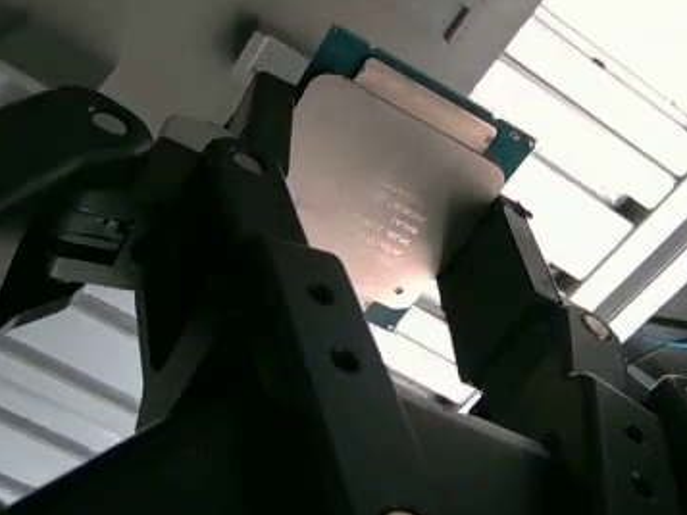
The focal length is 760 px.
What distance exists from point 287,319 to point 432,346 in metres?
0.258

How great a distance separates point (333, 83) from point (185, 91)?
0.144 m

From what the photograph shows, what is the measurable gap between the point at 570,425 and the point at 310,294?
3.7 cm

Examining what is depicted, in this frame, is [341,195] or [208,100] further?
[208,100]

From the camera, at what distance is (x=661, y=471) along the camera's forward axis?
3.51 inches

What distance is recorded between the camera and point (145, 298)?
0.107 metres

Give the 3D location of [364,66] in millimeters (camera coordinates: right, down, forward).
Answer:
(4, -34, 132)

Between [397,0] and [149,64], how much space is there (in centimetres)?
8.8

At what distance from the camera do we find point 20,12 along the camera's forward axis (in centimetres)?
24.7

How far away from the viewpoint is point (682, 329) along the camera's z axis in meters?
1.234

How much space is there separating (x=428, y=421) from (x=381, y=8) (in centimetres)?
18.4

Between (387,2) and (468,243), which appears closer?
(468,243)

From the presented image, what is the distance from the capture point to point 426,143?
0.138 m

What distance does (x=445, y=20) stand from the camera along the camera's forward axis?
0.240 m

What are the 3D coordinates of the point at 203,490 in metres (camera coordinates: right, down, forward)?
(-0.013, 0.021, 0.069)

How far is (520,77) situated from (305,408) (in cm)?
22.2

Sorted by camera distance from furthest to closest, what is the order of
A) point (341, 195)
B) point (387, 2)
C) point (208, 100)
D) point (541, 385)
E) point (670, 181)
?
point (670, 181) → point (208, 100) → point (387, 2) → point (341, 195) → point (541, 385)

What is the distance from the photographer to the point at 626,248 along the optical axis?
30.5cm

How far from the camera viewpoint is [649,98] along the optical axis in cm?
27.3

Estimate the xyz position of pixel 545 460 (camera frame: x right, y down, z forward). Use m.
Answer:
(0.024, 0.024, 0.091)

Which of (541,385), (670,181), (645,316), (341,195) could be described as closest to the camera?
(541,385)

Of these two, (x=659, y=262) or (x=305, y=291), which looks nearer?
(x=305, y=291)

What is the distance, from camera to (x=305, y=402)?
0.233 feet
